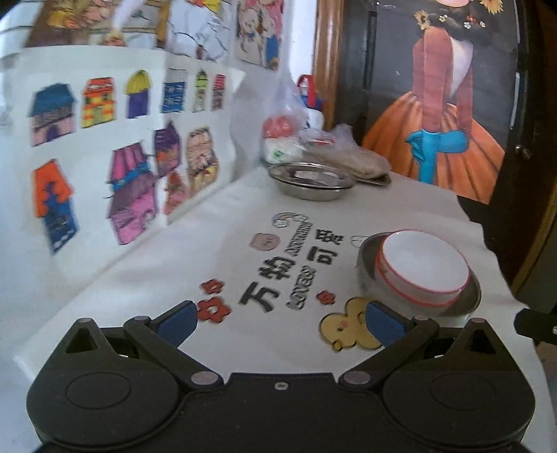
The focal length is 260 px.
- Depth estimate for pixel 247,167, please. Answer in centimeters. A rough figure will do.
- 56 centimeters.
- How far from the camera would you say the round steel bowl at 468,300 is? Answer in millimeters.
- 180 millimeters.
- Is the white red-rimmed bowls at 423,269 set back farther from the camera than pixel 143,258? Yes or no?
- No.
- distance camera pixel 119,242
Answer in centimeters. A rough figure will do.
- 26 centimeters.
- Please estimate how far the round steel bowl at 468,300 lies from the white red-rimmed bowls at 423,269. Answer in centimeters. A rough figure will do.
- 5 centimeters.
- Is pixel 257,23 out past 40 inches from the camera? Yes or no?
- No.
